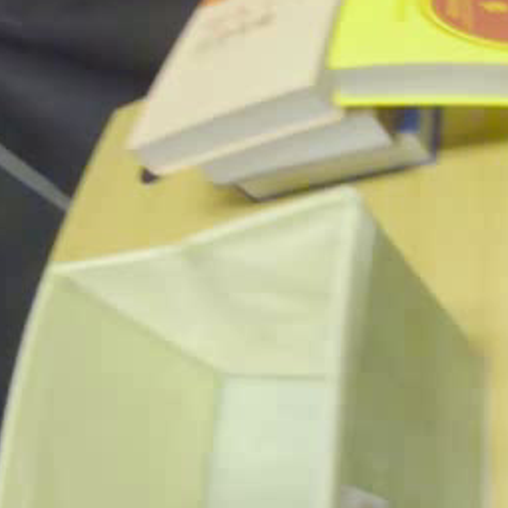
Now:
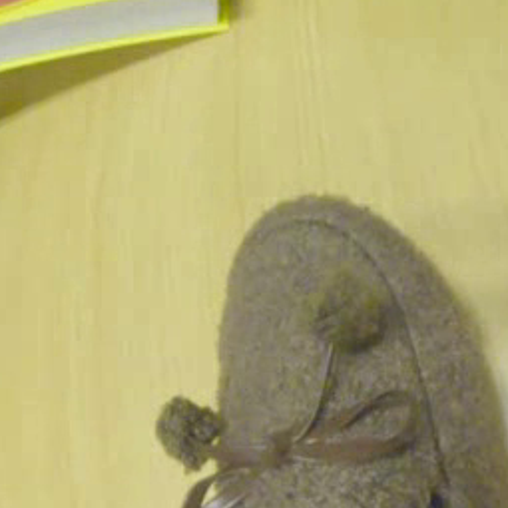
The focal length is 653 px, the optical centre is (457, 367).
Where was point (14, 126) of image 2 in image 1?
[499, 156]
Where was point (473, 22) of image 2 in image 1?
out of view
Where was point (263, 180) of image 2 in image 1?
out of view
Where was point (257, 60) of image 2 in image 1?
out of view
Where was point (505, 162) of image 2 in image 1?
out of view
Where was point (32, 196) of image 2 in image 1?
out of view
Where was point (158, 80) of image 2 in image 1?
out of view
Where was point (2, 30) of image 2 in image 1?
out of view
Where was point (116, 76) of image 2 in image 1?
out of view
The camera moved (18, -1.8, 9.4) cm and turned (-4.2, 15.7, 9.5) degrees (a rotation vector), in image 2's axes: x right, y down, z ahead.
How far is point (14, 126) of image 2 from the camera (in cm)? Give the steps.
In image 1: (499, 156)
Lens distortion: too large to triangulate
Depth: about 34.2 cm
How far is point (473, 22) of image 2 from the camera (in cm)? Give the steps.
In image 1: out of view, so can't triangulate
Depth: about 31.5 cm
